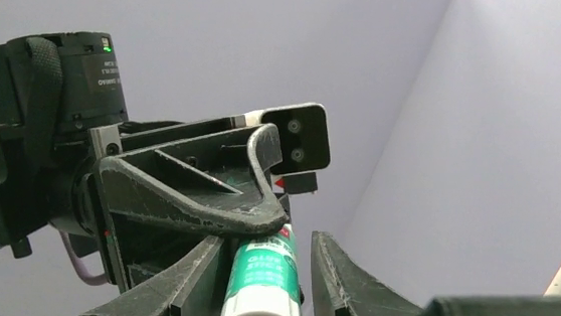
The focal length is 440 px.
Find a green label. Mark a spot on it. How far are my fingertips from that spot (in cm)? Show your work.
Where the fingertips would meet: pixel (271, 242), depth ≈ 14.9 cm
Green label: pixel (263, 262), depth ≈ 11.5 cm
Ahead = object depth - fingertip depth = 11.5 - 14.9 = -3.4 cm
Right of the fingertips ≈ -0.1 cm
Down from the fingertips ≈ 0.1 cm
Distance = sqrt(ahead^2 + right^2 + down^2) = sqrt((-3.4)^2 + (-0.1)^2 + 0.1^2) = 3.4 cm
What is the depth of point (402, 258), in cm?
85.2
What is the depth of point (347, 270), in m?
0.10
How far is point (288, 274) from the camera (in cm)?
11.3
